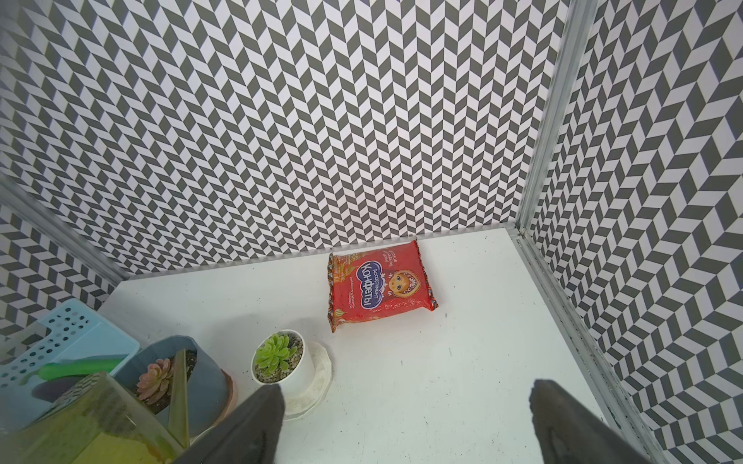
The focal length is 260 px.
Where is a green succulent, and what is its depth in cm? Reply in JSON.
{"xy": [276, 353], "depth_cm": 44.3}
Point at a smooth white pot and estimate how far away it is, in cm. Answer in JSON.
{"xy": [300, 370], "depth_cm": 43.7}
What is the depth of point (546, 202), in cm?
61.7
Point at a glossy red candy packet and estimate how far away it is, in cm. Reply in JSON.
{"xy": [380, 287], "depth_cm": 57.9}
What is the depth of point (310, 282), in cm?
66.0
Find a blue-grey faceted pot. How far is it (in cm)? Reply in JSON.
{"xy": [205, 382], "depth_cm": 42.7}
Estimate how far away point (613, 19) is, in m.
0.39
